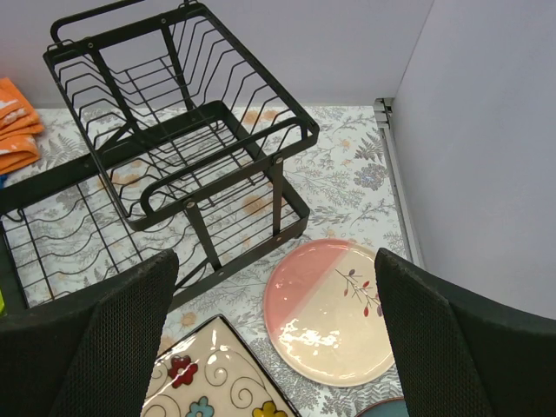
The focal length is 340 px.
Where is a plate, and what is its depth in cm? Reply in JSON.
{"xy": [325, 323], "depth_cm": 48.3}
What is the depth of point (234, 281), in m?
0.517
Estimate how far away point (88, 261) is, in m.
0.511
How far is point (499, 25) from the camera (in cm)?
39.9
